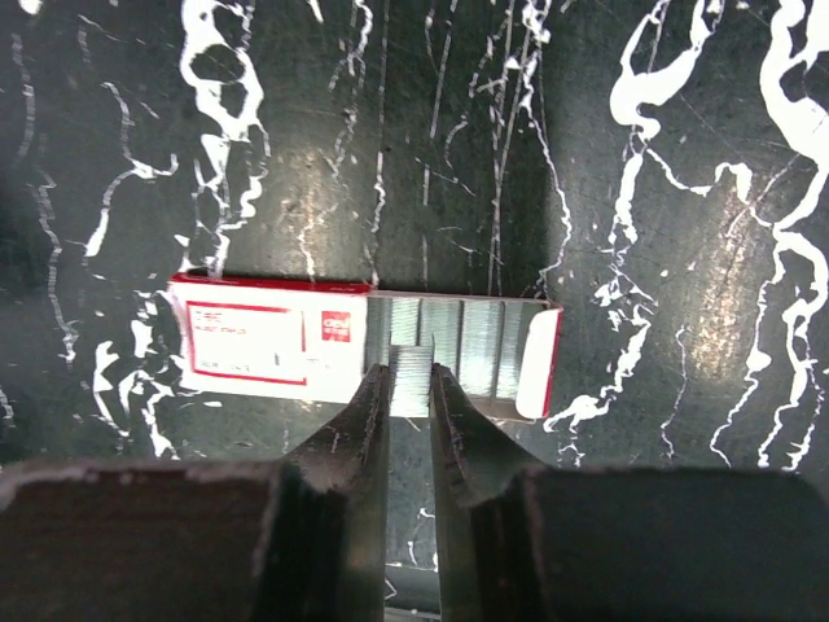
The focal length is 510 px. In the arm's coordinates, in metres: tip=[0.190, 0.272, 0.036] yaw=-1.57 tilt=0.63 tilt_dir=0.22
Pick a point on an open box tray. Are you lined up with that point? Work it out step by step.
Open box tray: pixel (486, 347)
Going straight down, the gripper lands at: (417, 374)
Offset right in the picture ~ 0.020 m
Offset up in the picture ~ 0.004 m
Picture right, in the arm's axes = (cos(yaw), sin(yaw)) = (cos(-1.57), sin(-1.57)) = (0.001, -1.000)
Picture up, in the arm's axes = (-sin(yaw), cos(yaw)) = (1.000, 0.001)
Move = offset right * picture right + offset up * picture up = 0.020 * (0.001, -1.000) + 0.004 * (1.000, 0.001) = (0.004, -0.020) m
Target = tip + move = (0.190, 0.272) + (0.004, -0.020) = (0.194, 0.252) m
Distance to move = sqrt(0.004**2 + (-0.020)**2) = 0.02040 m
Lined up (within 0.02 m)? 0.02040 >= 0.02, so no
